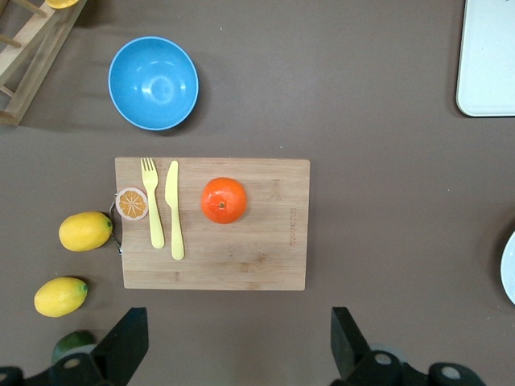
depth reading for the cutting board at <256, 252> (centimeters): 55
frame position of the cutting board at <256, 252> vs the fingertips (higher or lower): higher
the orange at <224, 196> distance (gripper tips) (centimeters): 32
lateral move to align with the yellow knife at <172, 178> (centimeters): 14 to the left
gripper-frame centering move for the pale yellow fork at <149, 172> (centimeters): 18 to the left and 7 up
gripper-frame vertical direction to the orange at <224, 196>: up
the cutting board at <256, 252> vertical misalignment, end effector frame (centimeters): 7 down
